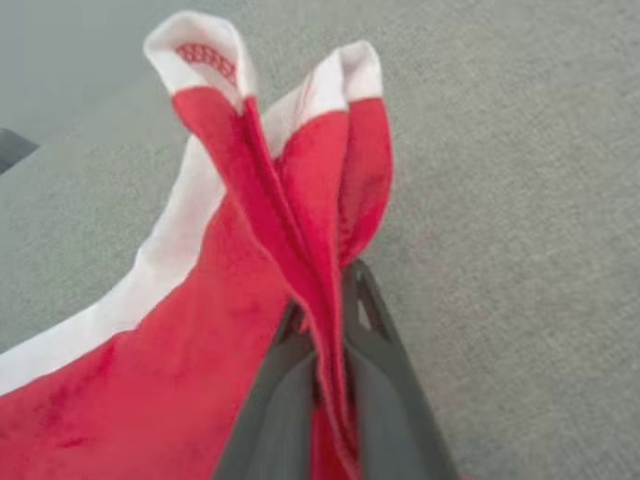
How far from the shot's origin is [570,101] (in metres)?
0.190

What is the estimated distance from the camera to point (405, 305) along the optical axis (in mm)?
178

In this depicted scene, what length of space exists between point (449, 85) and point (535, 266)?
9.2 cm

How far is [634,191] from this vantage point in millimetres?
170

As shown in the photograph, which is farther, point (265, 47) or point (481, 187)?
point (265, 47)

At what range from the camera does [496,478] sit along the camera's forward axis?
0.150 metres

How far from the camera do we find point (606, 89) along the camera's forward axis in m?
0.188

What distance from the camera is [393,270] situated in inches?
7.24

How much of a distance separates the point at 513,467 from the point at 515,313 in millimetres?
52

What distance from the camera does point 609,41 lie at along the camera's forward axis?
196mm

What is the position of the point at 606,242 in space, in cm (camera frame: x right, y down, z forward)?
(10.5, 0.1, 16.6)

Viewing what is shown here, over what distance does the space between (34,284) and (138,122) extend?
10.6 cm

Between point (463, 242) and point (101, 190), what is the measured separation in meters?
0.192

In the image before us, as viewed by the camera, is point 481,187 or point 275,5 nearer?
point 481,187

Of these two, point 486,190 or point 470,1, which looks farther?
point 470,1

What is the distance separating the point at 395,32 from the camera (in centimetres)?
23.0

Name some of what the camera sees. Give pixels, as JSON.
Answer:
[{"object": "shorts", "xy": [98, 423]}]

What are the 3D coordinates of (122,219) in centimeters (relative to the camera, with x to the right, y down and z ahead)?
(-10.3, -1.0, 23.5)
